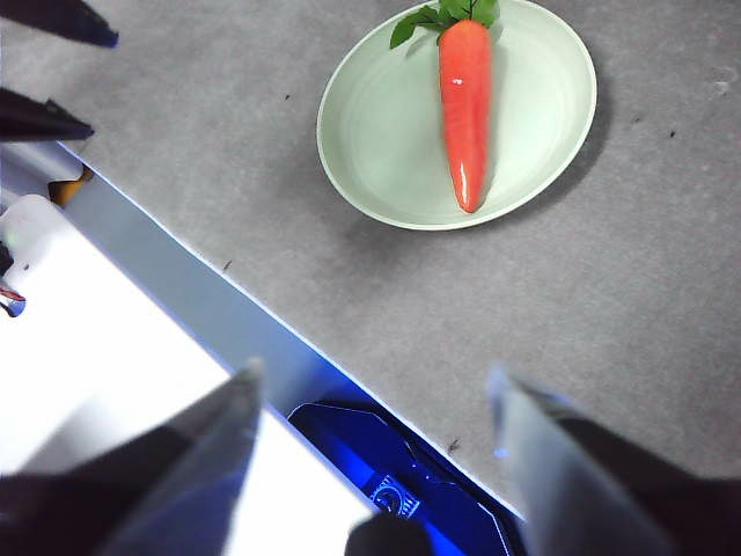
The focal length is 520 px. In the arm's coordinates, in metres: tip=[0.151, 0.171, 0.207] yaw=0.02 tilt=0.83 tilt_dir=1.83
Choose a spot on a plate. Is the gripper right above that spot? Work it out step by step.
Plate: pixel (382, 151)
Spot straight below the gripper: (459, 455)
Offset right in the image ~ -0.046 m
Offset up in the image ~ 0.222 m
Image right, in the arm's axes = (cos(yaw), sin(yaw)) = (cos(0.02), sin(0.02)) = (1.000, 0.020)
Image up, in the arm's axes = (-sin(yaw), cos(yaw)) = (-0.020, 1.000)
Move = offset right * image right + offset up * image up = -0.046 * (1.000, 0.020) + 0.222 * (-0.020, 1.000) = (-0.050, 0.221) m
Target = tip + move = (0.151, 0.171) + (-0.050, 0.221) = (0.101, 0.392) m
Length of the move = sqrt((-0.050)**2 + 0.221**2) = 0.227 m
Lined up (within 0.02 m)? 0.227 >= 0.02, so no
